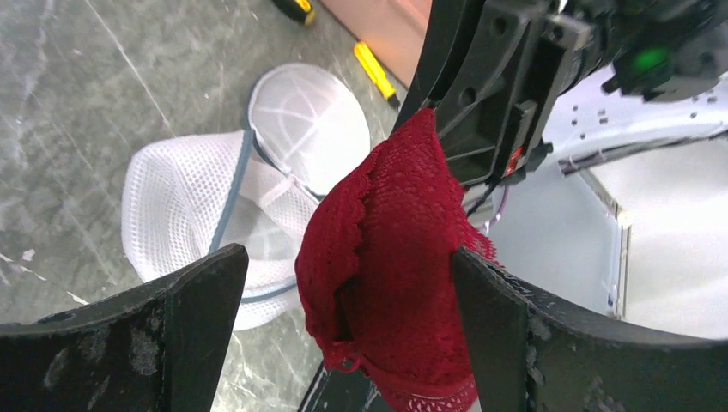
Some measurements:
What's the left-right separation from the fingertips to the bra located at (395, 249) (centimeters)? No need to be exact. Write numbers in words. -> right: two centimetres
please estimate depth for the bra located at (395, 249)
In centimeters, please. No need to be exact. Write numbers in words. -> fifteen centimetres
